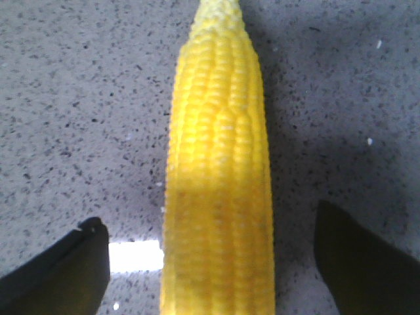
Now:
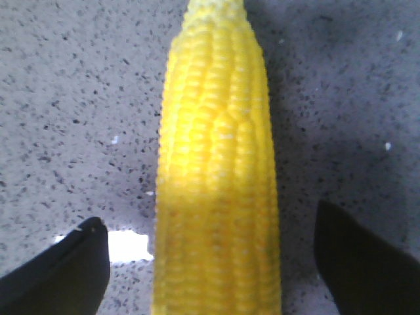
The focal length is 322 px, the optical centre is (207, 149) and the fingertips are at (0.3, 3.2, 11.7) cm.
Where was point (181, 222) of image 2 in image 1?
[188, 201]
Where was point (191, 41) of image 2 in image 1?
[197, 48]
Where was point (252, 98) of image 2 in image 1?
[249, 96]
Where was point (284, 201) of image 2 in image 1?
[278, 190]
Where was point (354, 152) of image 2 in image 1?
[340, 147]
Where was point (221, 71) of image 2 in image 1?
[223, 73]
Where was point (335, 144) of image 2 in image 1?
[323, 140]
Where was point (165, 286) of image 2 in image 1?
[174, 257]
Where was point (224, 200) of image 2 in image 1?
[225, 182]
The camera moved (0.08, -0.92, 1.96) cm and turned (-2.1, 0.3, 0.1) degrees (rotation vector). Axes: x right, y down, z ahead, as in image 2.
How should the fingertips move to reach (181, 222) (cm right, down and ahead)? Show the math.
Same point in image 1: (188, 201)
Lens distortion: small
Corrected for the turn = (188, 201) rotated by (2.1, -0.3, -0.1) degrees = (186, 189)
Disparity in y = 189 - 222 = -33 px
Pixels from centre = 189 - 149 = 40 px
Depth = (focal length * move down - pixels from centre * move ahead) / disparity = (322 * (-0.92) - 40 * 1.96) / (-33) = (-296.24 - 78.4) / (-33) = -374.64 / (-33) = 11.4 cm
Right of the camera = (x - centre x) * depth / focal length = (181 - 207) * 11.4 / 322 = -0.9 cm
Down from the camera = (y - centre y) * depth / focal length = (222 - 149) * 11.4 / 322 = 2.6 cm
From the fingertips = (right, down, depth) - fingertips = (-0.9, 2.6, 11.4) - (0.3, 3.2, 11.7) = (-1.2, -0.6, -0.3) cm
Is that point where the fingertips would close? yes
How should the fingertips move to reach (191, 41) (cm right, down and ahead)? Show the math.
Same point in image 1: (197, 48)
Lens distortion: small
Corrected for the turn = (197, 48) rotated by (2.1, -0.3, -0.1) degrees = (195, 35)
Disparity in y = 35 - 41 = -6 px, too small to triangulate
Depth by eye ~ 12.0 cm
Right of the camera = (x - centre x) * depth / focal length = (191 - 207) * 12.0 / 322 = -0.6 cm
Down from the camera = (y - centre y) * depth / focal length = (41 - 149) * 12.0 / 322 = -4.0 cm
From the fingertips = (right, down, depth) - fingertips = (-0.6, -4.0, 12.0) - (0.3, 3.2, 11.7) = (-0.9, -7.2, 0.3) cm
Is that point where the fingertips would close? no
